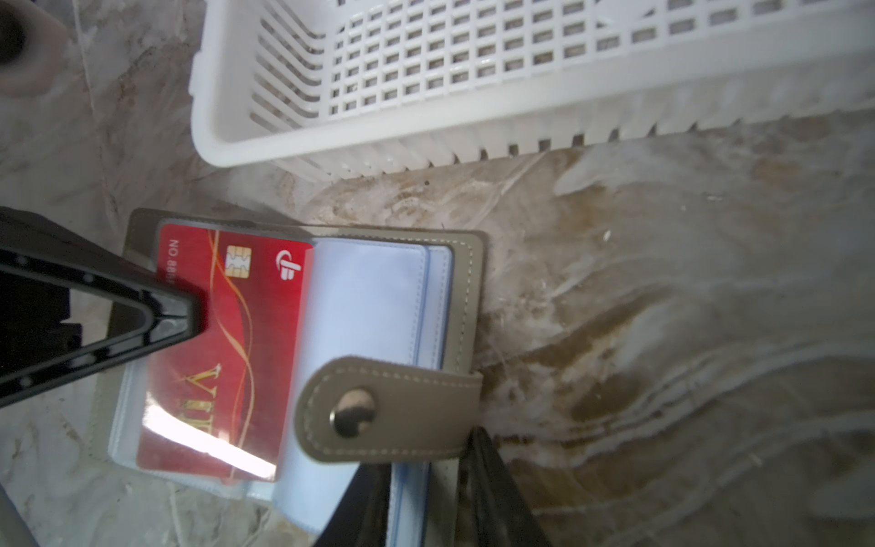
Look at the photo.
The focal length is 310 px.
> Do you know how far the fingertips are from the red credit card at (223, 340)?
8.7 cm
> How far to the left or right of where the gripper is pointing is the open card holder at (465, 284)?
Right: 1.1 cm
> How far is the open card holder at (465, 284) beyond where the jaws currently end, along the gripper axis?
2.9 cm
> Should the arm shift up or down, in the image from its camera, to be aimed at the open card holder at (465, 284)?
Up
